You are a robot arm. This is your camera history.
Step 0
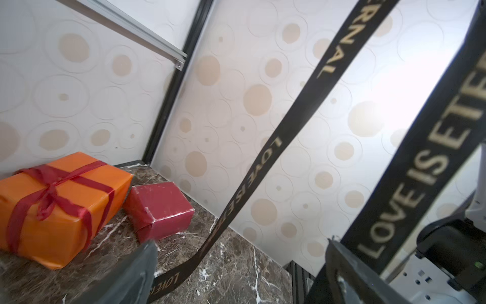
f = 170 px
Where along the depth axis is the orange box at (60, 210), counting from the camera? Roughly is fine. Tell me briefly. Maybe 0.29 m.
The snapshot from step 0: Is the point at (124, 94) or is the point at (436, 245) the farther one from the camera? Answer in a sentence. The point at (124, 94) sits farther back.
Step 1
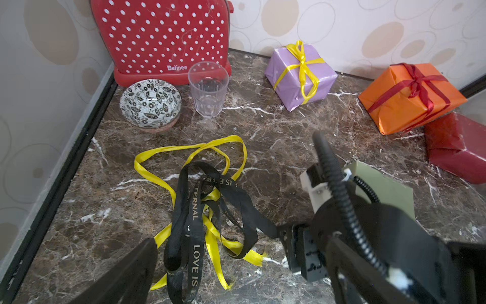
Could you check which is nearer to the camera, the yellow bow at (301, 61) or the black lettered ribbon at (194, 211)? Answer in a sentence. The black lettered ribbon is closest.
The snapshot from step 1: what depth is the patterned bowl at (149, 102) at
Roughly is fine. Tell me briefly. Close to 0.38 m.
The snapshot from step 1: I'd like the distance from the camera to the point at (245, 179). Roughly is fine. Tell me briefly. Approximately 0.37 m.
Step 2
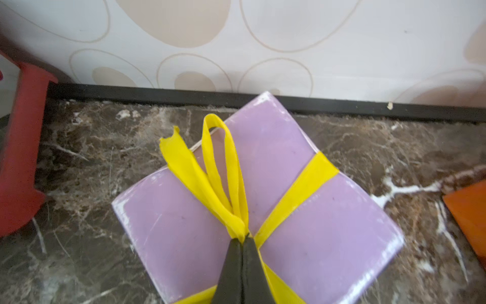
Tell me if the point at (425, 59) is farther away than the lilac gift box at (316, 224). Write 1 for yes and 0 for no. 1
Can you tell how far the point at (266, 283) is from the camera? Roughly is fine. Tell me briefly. About 0.07 m.
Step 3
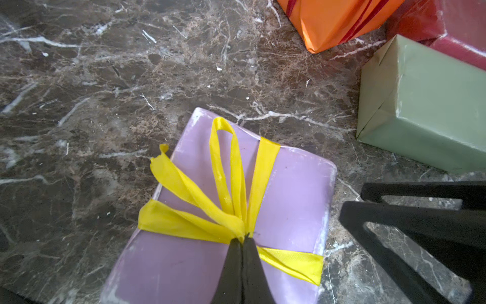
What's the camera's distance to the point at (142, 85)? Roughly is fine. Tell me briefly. About 0.21 m from the camera.
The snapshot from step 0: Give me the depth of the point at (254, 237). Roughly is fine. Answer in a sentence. It's roughly 0.70 m from the lens.
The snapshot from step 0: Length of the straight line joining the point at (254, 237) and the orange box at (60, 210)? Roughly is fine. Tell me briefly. Looks like 0.59 m.
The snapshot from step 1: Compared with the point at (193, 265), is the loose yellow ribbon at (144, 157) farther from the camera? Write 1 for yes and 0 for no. 1
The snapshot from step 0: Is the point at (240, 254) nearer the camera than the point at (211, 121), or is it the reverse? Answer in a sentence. I'd say the point at (240, 254).
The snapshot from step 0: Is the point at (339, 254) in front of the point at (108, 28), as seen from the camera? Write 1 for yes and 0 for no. 1
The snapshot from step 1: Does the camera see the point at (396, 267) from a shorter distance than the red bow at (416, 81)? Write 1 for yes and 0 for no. 1
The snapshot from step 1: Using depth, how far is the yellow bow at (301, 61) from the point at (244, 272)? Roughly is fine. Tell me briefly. Around 0.45 m, point to point.
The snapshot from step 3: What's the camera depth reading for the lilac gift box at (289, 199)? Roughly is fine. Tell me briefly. About 0.13 m.
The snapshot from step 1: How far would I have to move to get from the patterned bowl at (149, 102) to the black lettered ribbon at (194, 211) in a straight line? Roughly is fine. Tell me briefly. Just about 0.25 m.
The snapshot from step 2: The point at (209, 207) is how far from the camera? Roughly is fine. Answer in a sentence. I'd say 0.10 m.
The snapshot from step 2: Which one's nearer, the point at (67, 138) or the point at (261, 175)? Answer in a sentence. It's the point at (261, 175).
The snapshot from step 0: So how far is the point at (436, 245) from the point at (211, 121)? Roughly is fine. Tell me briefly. Close to 0.65 m.
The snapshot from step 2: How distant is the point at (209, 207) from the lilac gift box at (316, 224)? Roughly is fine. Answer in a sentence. It comes to 0.06 m.
